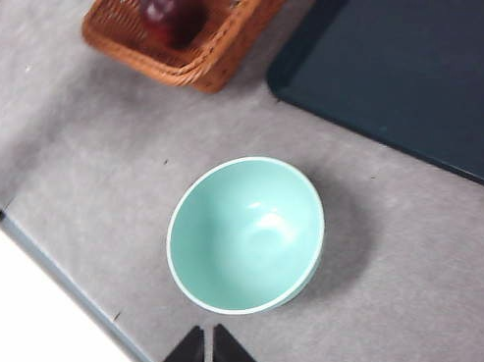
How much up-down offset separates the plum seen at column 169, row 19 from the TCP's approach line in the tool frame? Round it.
Up by 4 inches.
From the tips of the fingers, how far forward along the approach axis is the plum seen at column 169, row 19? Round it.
About 15 inches.
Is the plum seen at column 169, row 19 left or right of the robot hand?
Left.
